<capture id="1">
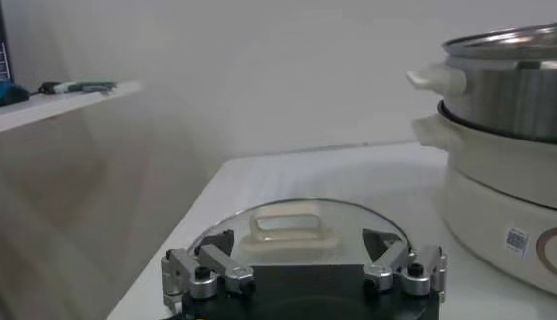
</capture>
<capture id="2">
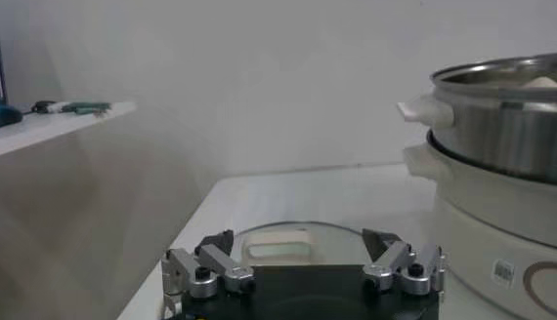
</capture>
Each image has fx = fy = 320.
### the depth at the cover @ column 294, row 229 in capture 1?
0.361 meters

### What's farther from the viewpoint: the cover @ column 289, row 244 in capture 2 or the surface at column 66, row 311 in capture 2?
the surface at column 66, row 311 in capture 2

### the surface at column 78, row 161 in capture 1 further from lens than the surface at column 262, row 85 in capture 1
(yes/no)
yes

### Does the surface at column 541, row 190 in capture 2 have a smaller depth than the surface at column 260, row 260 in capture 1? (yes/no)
yes

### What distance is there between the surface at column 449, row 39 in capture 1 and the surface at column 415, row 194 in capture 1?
0.337 meters

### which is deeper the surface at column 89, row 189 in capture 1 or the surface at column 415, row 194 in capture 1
the surface at column 89, row 189 in capture 1

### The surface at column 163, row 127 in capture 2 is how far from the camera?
0.743 meters

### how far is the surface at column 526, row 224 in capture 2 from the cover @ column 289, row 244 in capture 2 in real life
0.219 meters

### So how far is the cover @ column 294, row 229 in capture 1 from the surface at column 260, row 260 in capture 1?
0.056 meters

